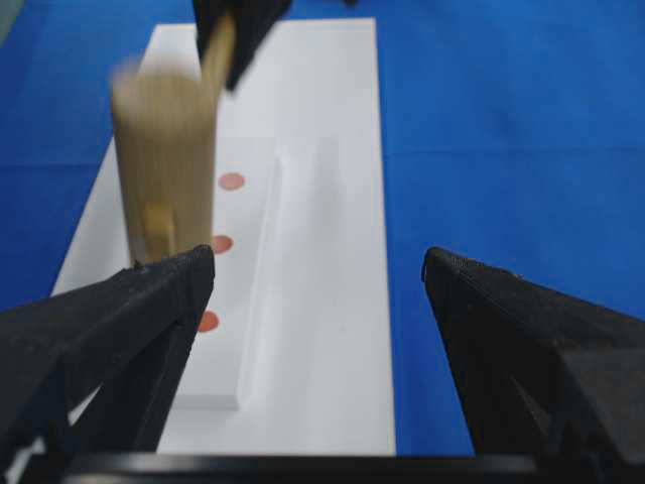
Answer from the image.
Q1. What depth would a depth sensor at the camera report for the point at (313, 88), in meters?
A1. 0.591 metres.

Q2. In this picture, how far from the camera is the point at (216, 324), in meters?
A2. It's 0.401 metres away.

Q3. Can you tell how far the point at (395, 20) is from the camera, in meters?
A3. The depth is 0.665 metres.

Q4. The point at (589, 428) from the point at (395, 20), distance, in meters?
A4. It comes to 0.632 metres.

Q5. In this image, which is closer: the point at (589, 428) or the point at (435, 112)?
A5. the point at (589, 428)

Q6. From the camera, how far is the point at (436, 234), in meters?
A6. The camera is 0.464 metres from the point at (436, 234).

